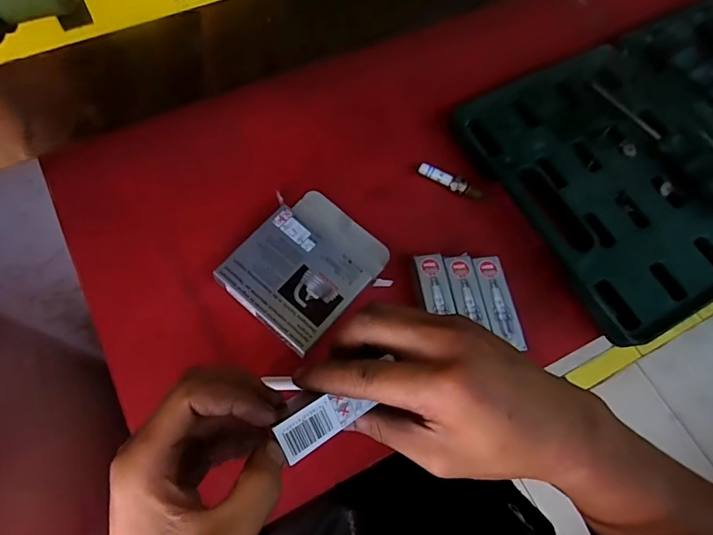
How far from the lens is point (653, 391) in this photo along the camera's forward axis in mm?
1694

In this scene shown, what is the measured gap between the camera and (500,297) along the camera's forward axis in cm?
39.3

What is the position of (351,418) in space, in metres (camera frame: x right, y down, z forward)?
(-0.004, 0.088, 0.261)

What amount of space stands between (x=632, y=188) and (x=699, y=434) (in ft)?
5.482

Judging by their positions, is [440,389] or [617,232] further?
[617,232]

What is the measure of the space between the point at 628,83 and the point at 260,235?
0.424 meters

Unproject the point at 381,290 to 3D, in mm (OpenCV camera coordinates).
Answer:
(21, 20, 402)

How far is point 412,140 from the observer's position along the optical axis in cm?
45.4

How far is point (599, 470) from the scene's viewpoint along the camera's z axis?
0.255 m

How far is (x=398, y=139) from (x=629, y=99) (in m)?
0.253

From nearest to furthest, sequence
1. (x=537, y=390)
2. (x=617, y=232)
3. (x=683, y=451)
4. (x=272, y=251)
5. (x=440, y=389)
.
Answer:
(x=440, y=389)
(x=537, y=390)
(x=272, y=251)
(x=617, y=232)
(x=683, y=451)

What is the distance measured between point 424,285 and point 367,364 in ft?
0.520

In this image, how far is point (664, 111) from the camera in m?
0.493

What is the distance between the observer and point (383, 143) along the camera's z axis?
1.489 ft

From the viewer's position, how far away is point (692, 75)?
52.1 cm

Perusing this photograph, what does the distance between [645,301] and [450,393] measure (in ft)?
0.927

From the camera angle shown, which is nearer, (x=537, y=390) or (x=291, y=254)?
(x=537, y=390)

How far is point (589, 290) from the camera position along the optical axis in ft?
1.318

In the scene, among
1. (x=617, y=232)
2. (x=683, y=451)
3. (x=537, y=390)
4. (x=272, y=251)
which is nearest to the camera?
(x=537, y=390)

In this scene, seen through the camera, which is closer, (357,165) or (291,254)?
(291,254)

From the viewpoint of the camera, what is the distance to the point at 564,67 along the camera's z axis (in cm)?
49.6

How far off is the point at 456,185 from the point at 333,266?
6.00 inches

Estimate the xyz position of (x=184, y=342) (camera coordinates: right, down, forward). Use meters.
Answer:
(-0.153, 0.066, 0.380)
